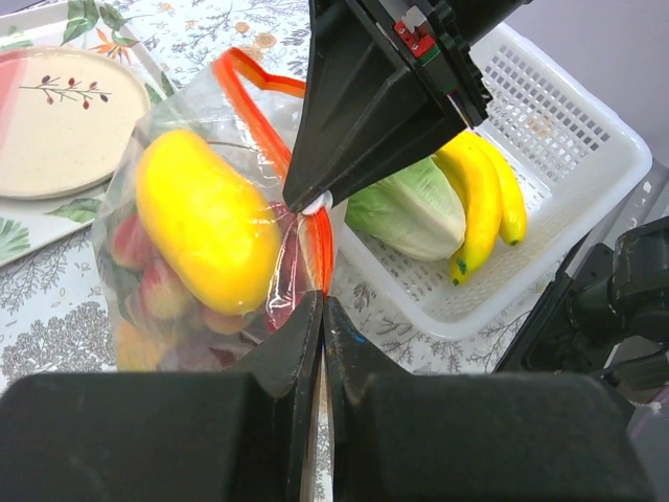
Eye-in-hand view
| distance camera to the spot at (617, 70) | 0.521 m |
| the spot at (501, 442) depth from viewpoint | 0.029 m |
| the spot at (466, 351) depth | 0.410 m |
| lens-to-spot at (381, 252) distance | 0.434 m |
